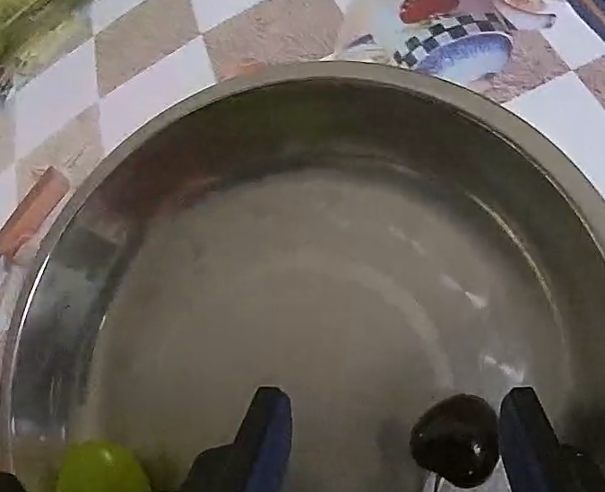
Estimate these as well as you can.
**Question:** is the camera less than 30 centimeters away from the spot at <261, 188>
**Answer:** yes

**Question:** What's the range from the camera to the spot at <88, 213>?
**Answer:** approximately 21.2 centimeters

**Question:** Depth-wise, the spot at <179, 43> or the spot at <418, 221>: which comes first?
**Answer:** the spot at <418, 221>

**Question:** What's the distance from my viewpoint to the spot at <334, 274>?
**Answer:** approximately 19.3 centimeters

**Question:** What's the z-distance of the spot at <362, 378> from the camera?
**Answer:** approximately 17.7 centimeters

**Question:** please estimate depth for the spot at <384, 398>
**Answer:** approximately 17.2 centimeters

